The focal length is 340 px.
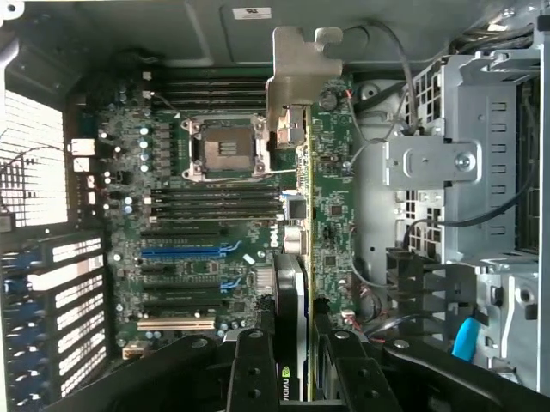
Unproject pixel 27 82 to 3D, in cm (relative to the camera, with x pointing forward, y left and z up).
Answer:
(28.2, 20.7, 10.7)

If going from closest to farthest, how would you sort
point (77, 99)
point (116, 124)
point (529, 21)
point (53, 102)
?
point (529, 21), point (53, 102), point (77, 99), point (116, 124)

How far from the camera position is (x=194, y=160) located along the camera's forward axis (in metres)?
0.380

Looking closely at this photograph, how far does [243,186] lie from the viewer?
1.261 feet

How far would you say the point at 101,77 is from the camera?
0.376 meters

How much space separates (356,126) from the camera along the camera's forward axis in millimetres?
369

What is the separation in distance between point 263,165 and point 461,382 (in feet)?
1.036

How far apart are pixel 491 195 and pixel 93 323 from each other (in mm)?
417

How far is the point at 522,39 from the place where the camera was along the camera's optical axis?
27.7cm

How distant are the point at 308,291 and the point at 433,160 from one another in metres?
0.232

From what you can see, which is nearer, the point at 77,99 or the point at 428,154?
the point at 428,154

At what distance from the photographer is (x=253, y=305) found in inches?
15.41

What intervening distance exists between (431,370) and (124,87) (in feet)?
1.304

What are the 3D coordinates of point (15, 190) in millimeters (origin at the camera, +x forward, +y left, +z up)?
(273, 212, 16)

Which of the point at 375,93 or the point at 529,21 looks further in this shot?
the point at 375,93

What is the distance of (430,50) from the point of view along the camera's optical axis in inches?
13.72

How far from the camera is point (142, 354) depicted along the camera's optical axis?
366mm

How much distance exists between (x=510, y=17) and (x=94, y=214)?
443 millimetres

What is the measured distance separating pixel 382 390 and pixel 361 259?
339 millimetres

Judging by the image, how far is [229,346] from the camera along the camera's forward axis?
0.106 m

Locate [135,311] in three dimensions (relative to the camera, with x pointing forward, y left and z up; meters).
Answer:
(0.389, 0.160, -0.117)

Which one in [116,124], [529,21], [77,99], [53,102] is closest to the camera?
[529,21]

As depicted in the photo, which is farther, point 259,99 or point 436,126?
point 259,99
